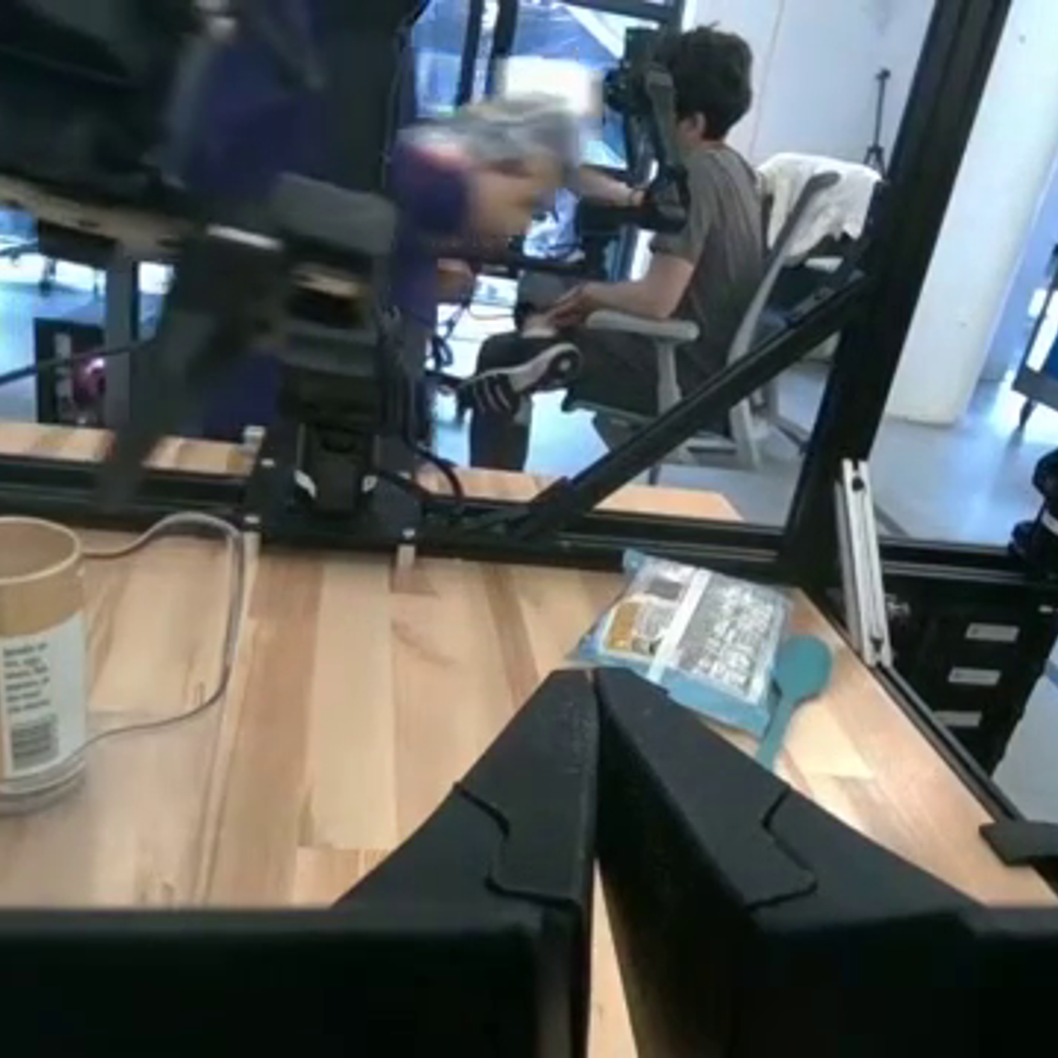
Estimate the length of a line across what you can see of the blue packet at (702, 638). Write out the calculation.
Real span ≈ 9.9 cm
Edges: (616, 604), (772, 666)
Span in pixels = √((772 − 616)² + (666 − 604)²) = 168 px
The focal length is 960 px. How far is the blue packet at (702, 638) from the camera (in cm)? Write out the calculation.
Distance = focal length × real span ÷ span in pixels = 960 × 9.9 ÷ 168 = 56.6 cm
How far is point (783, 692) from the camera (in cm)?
57.9
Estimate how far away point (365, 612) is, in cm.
60.6
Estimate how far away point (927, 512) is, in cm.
312.8
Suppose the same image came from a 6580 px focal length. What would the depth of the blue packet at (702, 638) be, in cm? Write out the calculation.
Distance = focal length × real span ÷ span in pixels = 6580 × 9.9 ÷ 168 = 387.8 cm
